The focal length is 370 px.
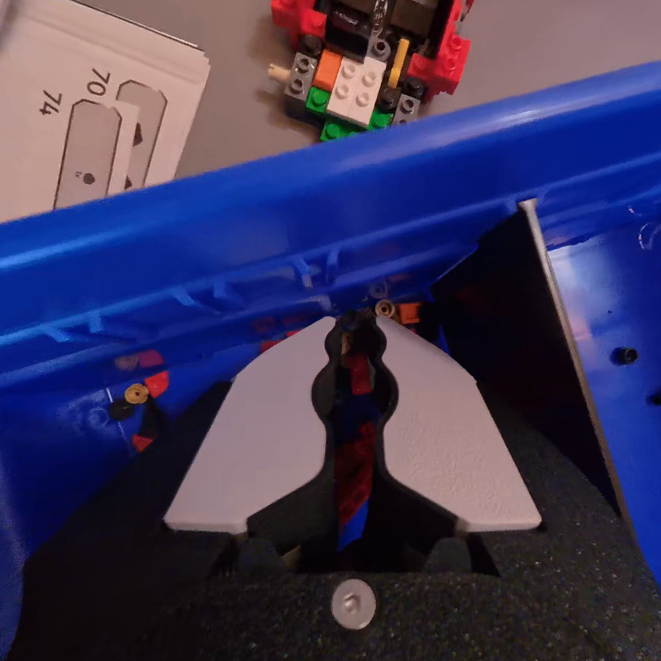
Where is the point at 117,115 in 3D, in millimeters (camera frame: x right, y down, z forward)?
(-78, -80, 151)

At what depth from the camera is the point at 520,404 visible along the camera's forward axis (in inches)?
3.95

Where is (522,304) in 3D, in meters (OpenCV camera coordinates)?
(0.047, -0.006, 0.087)

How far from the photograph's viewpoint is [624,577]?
0.05 m

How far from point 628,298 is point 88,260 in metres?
0.19

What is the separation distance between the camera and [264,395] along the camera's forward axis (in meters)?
0.09

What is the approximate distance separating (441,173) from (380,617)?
0.06 metres

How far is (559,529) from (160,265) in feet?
0.26

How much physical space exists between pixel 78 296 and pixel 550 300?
0.290 ft

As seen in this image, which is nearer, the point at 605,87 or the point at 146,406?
the point at 605,87

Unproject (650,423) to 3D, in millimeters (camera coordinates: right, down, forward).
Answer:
(142, 41, 152)

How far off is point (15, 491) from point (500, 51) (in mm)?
228

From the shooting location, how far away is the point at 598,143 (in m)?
0.06

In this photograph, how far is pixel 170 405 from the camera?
0.482 feet

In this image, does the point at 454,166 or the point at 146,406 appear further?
the point at 146,406

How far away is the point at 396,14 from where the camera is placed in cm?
15.0

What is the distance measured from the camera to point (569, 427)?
0.269 feet

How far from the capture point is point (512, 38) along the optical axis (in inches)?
6.25

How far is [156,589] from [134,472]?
2.5cm

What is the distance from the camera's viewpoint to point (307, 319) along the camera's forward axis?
13.5cm
